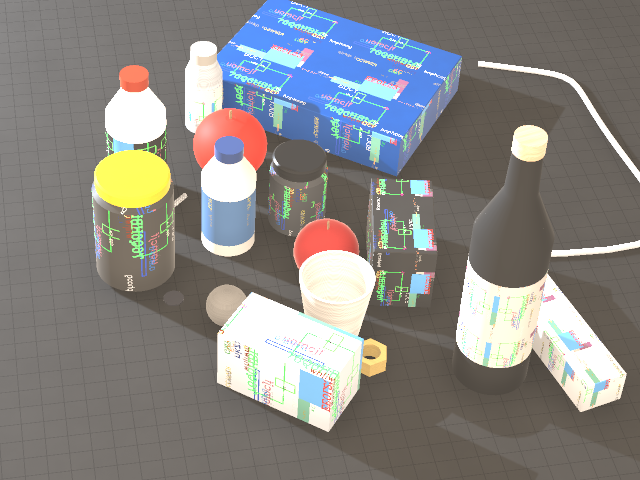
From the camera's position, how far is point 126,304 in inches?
64.82

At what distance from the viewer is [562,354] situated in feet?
5.16

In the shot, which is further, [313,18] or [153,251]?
[313,18]

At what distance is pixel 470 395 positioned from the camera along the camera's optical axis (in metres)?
1.58

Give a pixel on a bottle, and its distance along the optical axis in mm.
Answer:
(202,84), 1803 mm

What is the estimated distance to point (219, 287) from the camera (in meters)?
1.61

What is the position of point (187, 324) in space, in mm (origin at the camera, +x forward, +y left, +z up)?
(1630, 135, -86)

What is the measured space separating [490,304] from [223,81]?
50.3 centimetres

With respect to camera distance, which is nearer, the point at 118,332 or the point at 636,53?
the point at 118,332

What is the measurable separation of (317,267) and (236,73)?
34.1cm

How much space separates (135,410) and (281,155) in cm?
32.3

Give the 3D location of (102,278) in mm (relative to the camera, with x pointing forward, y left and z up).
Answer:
(1661, 227, -40)

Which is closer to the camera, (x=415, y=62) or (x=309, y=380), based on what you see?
(x=309, y=380)

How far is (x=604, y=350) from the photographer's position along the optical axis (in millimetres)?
1579

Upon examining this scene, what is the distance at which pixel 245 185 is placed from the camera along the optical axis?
1.65 meters

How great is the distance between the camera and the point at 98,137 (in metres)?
1.84

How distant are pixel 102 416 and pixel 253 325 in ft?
0.56

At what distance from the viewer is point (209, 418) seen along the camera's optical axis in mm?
1540
